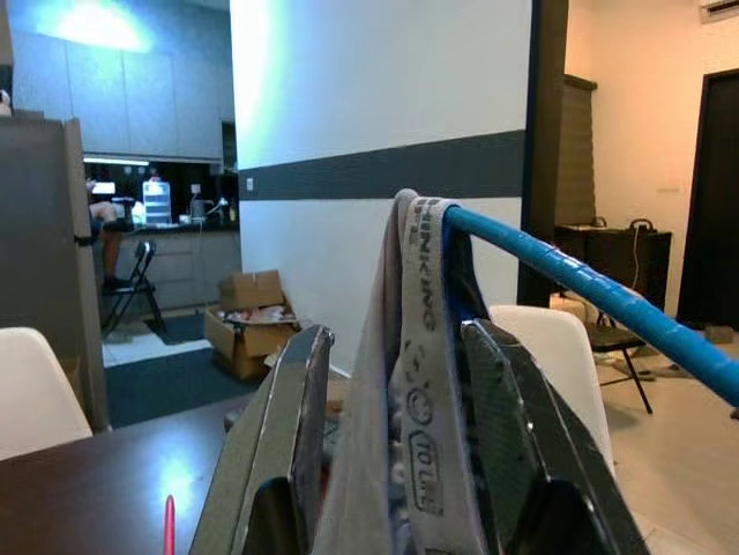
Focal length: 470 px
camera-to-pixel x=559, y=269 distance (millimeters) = 100
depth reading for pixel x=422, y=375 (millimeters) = 133
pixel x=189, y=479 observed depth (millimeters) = 577
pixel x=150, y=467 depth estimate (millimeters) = 605
